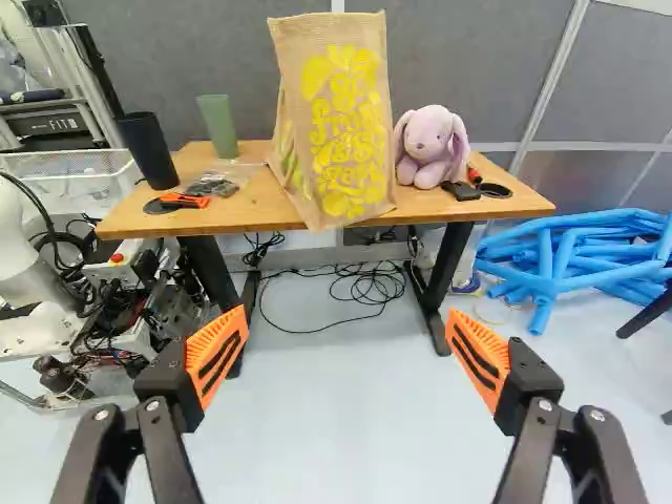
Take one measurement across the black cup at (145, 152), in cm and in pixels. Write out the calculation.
True size: about 7.7 cm
Edge pixels: (133, 157), (165, 145)
Size in the image = sqrt((165 - 133)^2 + (157 - 145)^2) = 34 px
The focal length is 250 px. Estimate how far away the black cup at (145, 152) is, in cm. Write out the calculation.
Depth = focal length * true size / size in the image = 250 * 7.7 / 34 = 56.6 cm
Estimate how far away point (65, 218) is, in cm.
78.9
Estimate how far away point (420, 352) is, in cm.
108.6
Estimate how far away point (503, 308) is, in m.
1.27
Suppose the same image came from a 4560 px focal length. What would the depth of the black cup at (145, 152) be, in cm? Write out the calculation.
Depth = focal length * true size / size in the image = 4560 * 7.7 / 34 = 1032.7 cm
